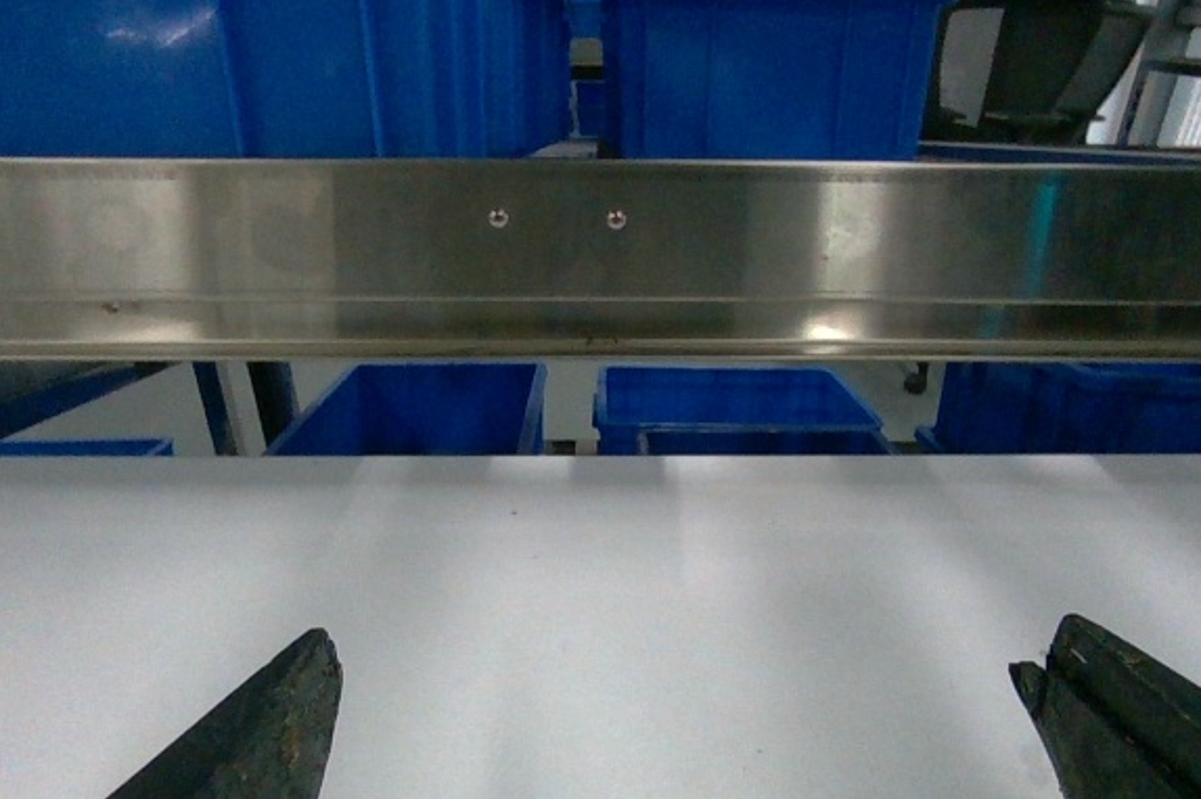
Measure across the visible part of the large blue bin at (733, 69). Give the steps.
Actual size ≈ 31.6 cm
Edges: (607, 69), (930, 69)
Size in pixels = 930 − 607 = 323 px
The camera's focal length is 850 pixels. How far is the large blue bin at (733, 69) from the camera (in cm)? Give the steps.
Distance from the camera = focal length × actual size / size in pixels = 850 × 31.6 / 323 = 83.2 cm
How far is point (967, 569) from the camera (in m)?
0.435
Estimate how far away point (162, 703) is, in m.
0.349
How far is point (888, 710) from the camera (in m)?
0.351
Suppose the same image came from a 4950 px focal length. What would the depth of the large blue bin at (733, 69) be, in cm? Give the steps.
Distance from the camera = focal length × actual size / size in pixels = 4950 × 31.6 / 323 = 484.3 cm
